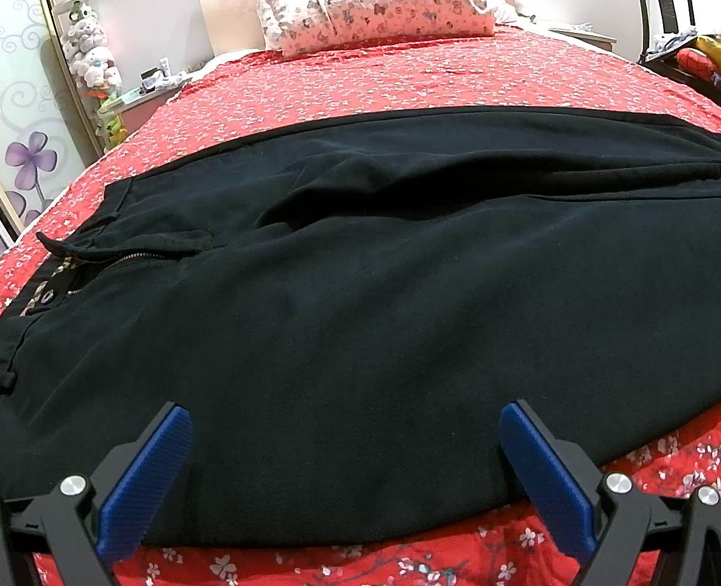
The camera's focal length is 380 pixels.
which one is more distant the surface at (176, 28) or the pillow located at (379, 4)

the surface at (176, 28)

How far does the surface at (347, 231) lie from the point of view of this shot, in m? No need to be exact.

about 0.21 m

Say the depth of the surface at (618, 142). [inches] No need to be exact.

about 13 in

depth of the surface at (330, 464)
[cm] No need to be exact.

about 12 cm

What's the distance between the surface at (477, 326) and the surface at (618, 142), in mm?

about 362 mm

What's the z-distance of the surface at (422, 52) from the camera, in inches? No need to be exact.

about 33 in

